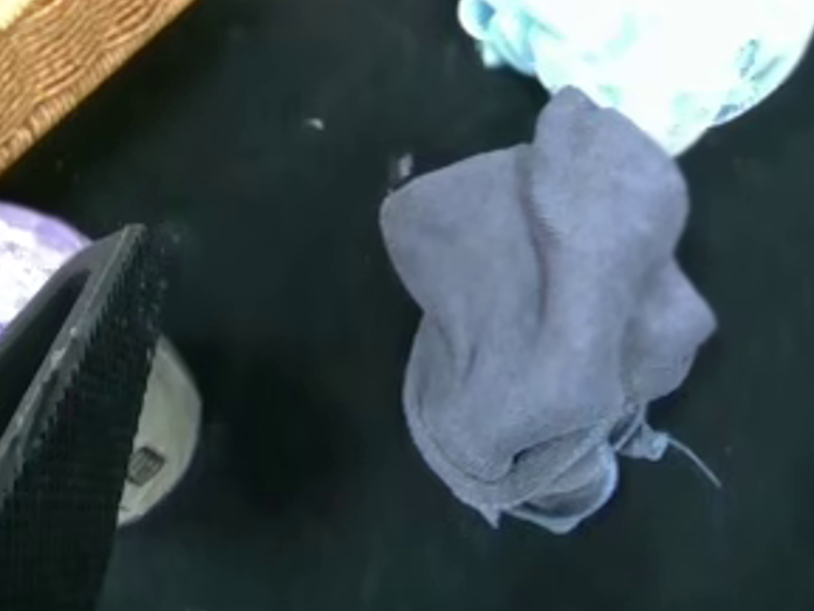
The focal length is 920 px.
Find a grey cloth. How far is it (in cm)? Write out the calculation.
Position in the image: (529, 233)
Edges: (513, 149), (590, 511)
Span in pixels = sqrt((590 - 513)**2 + (511 - 149)**2) = 370 px
True span ~ 11.6 cm
Depth = focal length * true span / span in pixels = 920 * 11.6 / 370 = 28.8 cm
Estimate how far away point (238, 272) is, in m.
0.306
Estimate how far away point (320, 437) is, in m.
0.292
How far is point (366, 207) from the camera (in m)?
0.318
